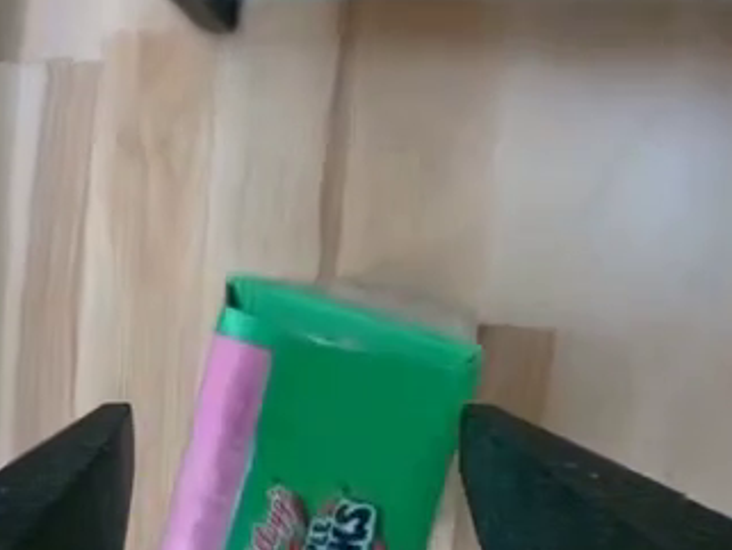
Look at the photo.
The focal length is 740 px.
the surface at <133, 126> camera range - 0.243 m
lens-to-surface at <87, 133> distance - 0.244 m
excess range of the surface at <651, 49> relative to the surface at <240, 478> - 0.114 m
